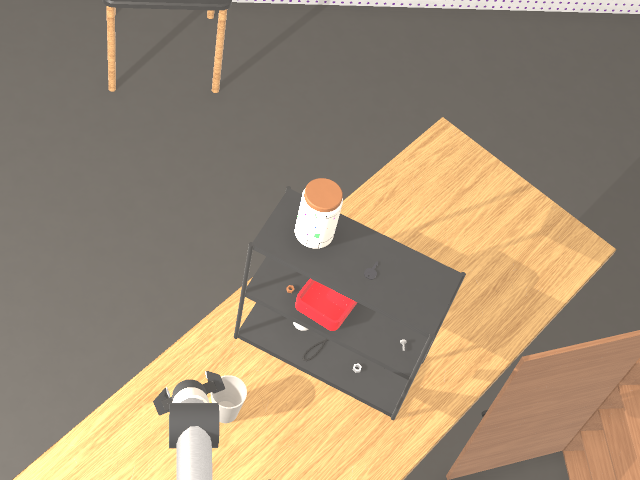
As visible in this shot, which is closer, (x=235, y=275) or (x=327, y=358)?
(x=327, y=358)

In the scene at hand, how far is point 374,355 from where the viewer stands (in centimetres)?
251.4

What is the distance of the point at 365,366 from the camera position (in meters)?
2.726

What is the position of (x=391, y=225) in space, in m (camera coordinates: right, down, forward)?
(0.194, -0.039, 2.995)

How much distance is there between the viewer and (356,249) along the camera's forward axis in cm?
242.1

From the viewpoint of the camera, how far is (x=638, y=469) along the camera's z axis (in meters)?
3.154

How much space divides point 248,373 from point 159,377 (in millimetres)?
215

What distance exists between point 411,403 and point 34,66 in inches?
84.37

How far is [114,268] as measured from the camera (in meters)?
3.651

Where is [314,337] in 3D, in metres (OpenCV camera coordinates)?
(-0.014, 0.243, 2.751)

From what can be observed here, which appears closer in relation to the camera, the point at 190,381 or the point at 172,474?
the point at 190,381

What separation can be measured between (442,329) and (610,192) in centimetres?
156.6

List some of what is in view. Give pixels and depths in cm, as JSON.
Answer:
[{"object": "jar", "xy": [318, 213], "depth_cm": 229.3}]

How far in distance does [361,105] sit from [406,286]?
6.271ft

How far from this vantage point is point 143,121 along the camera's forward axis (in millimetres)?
4005

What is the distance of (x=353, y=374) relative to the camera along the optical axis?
270.9 cm

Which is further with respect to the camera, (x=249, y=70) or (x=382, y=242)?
(x=249, y=70)

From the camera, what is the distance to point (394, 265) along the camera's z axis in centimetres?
241.2
